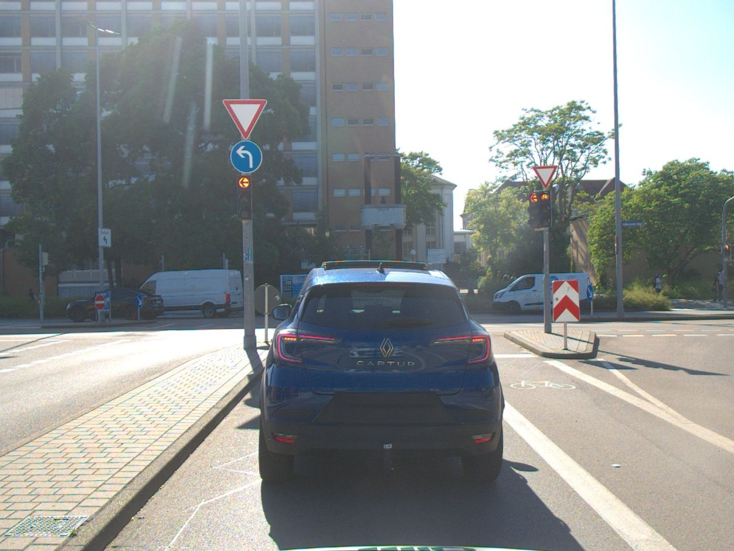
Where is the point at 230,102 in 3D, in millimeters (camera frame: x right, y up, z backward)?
(-2609, 3140, -14138)

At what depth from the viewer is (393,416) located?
4.93 metres

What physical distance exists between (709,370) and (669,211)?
3293cm

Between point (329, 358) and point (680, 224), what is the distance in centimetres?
4093

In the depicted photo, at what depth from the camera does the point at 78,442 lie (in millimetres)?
6315

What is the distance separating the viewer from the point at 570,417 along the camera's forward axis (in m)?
7.95

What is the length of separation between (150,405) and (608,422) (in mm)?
4837

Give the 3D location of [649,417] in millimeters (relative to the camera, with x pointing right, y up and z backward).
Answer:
(3067, -1464, -8016)

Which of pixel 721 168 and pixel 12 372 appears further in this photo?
pixel 721 168

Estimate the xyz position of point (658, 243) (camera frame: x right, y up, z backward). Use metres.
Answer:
(17.04, 1.80, -43.12)

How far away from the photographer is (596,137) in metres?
68.9

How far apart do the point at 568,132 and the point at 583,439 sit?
64.9 meters

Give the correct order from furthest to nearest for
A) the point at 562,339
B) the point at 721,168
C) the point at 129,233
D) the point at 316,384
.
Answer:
the point at 129,233 → the point at 721,168 → the point at 562,339 → the point at 316,384

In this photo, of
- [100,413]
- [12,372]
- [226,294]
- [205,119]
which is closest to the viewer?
[100,413]

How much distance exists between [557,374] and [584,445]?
4.66 metres

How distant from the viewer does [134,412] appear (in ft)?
24.8

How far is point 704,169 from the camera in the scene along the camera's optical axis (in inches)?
1846

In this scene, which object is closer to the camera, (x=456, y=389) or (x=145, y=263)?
(x=456, y=389)

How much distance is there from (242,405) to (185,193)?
44.1m

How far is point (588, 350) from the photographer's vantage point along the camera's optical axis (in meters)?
13.7

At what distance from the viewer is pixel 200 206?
53.6m

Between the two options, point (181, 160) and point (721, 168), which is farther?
point (181, 160)

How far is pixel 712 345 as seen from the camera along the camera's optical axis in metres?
15.0
